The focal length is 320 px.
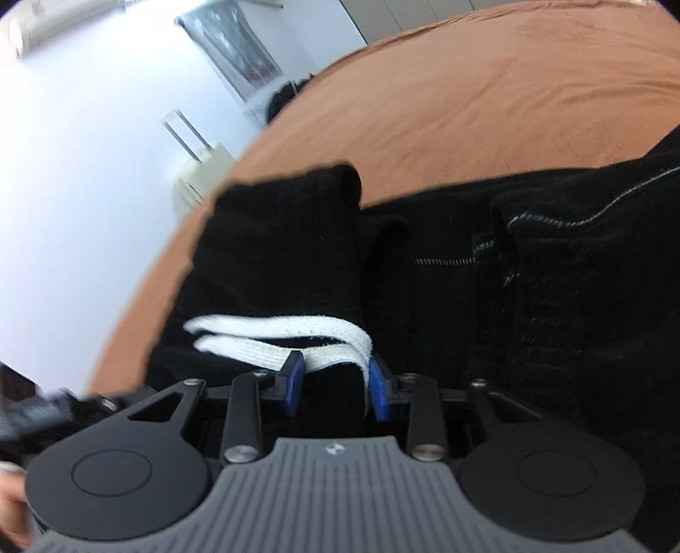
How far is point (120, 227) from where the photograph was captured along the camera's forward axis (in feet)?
4.225

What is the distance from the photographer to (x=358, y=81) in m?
0.615

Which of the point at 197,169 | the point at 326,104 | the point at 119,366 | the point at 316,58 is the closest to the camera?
the point at 119,366

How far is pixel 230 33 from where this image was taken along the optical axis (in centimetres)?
190.7

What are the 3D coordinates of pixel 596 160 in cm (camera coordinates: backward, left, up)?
(-17.2, -19.8, 9.7)

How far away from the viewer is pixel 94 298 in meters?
1.146

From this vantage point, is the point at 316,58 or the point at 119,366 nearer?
the point at 119,366

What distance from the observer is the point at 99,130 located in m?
1.137

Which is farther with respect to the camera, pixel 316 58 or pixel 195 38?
pixel 316 58

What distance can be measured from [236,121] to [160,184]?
0.870 m

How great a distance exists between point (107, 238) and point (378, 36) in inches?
115.86

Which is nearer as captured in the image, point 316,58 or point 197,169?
point 197,169

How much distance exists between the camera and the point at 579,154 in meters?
0.186

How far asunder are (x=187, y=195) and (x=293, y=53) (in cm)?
218.3

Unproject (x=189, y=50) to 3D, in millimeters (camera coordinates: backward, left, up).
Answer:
(-1611, 1114, 1710)

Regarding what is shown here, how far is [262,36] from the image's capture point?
7.294 ft

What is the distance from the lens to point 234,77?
78.70 inches

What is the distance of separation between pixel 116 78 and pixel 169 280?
1749 mm

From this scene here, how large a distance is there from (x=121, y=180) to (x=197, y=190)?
44.7 centimetres

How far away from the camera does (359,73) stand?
662mm

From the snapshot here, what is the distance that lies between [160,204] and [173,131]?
1.576ft

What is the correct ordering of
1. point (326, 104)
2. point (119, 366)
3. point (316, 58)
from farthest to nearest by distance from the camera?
1. point (316, 58)
2. point (326, 104)
3. point (119, 366)

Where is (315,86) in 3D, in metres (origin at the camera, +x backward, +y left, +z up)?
(-0.804, 0.080, 0.594)
